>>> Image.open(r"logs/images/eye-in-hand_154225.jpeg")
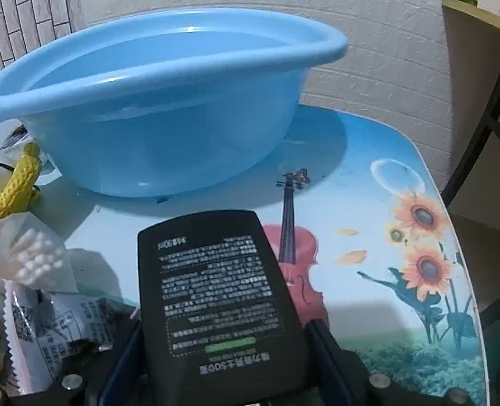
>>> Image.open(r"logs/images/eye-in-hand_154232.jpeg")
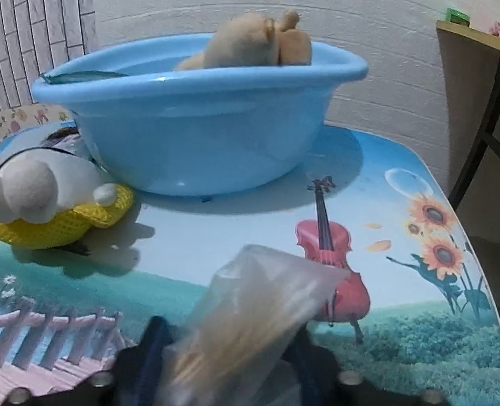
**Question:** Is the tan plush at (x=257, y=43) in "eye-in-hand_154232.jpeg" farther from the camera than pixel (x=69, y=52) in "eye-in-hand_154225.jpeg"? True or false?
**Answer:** false

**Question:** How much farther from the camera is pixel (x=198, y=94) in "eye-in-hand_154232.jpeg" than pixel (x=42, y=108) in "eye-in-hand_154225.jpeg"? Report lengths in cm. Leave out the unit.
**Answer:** 4

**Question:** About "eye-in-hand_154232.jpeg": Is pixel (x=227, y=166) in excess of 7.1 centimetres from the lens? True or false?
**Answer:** true

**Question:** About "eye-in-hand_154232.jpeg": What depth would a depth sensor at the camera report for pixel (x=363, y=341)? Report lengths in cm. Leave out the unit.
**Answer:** 12

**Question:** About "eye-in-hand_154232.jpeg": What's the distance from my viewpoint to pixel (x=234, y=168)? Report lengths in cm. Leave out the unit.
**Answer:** 17

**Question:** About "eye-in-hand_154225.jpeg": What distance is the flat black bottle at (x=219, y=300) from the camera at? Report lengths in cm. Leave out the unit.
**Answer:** 10

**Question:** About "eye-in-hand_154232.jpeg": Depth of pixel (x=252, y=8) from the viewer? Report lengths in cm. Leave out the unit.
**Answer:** 59

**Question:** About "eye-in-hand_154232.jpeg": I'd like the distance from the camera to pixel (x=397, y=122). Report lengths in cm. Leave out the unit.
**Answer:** 71

